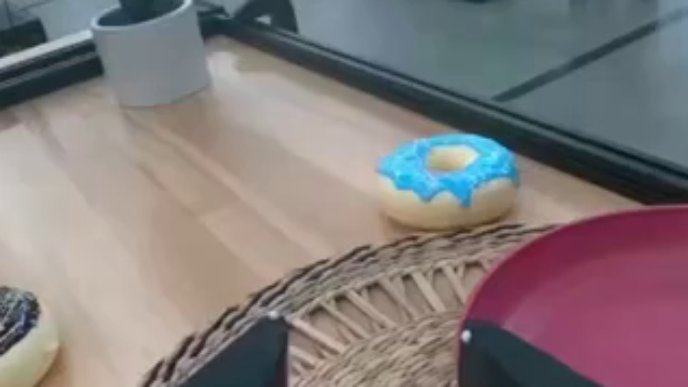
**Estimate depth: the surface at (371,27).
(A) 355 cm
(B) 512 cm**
A

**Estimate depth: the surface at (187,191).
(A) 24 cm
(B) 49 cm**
B

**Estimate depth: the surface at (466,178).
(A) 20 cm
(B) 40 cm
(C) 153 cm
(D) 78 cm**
B

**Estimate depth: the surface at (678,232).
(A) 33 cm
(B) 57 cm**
A

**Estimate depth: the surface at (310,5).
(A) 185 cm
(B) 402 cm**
B

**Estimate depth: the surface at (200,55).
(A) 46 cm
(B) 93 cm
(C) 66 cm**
C

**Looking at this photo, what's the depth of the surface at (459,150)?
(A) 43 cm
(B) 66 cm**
A

